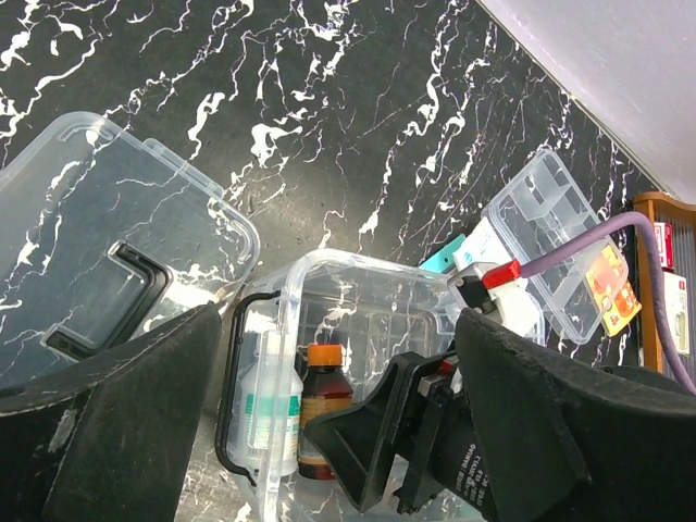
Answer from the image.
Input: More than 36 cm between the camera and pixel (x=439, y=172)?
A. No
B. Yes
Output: B
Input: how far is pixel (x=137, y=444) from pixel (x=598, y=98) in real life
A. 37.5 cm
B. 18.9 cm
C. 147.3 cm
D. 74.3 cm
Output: D
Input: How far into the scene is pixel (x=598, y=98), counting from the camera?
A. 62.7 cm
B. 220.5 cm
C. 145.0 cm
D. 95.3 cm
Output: A
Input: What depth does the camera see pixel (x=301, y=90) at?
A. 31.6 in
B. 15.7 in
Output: B
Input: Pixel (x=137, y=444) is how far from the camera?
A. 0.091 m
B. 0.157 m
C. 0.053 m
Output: A
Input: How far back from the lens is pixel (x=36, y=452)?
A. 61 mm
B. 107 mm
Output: A
